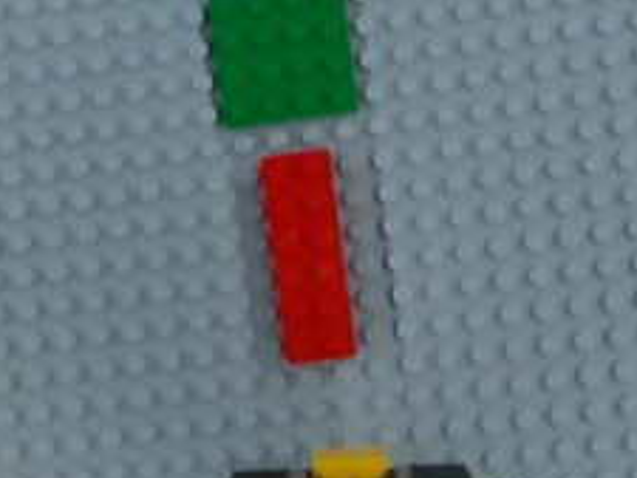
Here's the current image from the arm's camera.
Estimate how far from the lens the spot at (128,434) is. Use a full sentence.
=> Along the camera's viewing axis, the spot at (128,434) is 30.1 cm out.
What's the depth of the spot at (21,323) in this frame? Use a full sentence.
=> The camera is separated from the spot at (21,323) by 30.3 cm.
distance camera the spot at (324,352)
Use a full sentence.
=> As far as I can tell, the spot at (324,352) is 28.8 cm from the camera.
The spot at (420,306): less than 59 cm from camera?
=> yep
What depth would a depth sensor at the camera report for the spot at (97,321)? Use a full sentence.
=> The distance between the lens and the spot at (97,321) is 30.2 cm.
